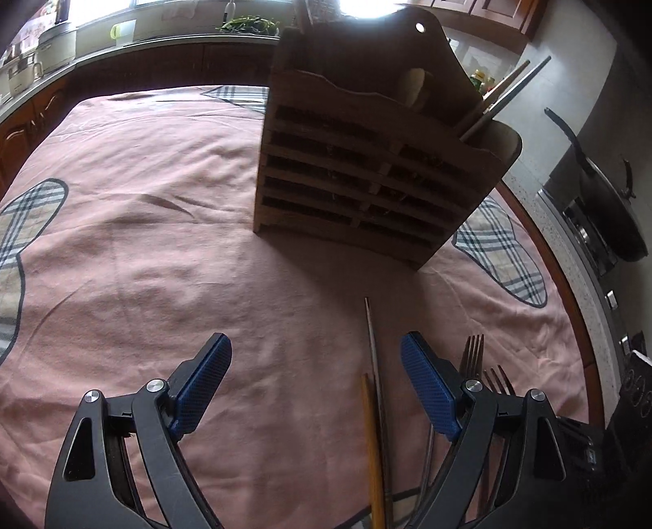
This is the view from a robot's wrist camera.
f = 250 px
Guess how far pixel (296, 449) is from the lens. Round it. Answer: 10 cm.
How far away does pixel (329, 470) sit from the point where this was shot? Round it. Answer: 10 cm.
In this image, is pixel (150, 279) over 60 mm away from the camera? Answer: Yes.
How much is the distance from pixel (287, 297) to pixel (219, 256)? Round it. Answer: 5 cm.
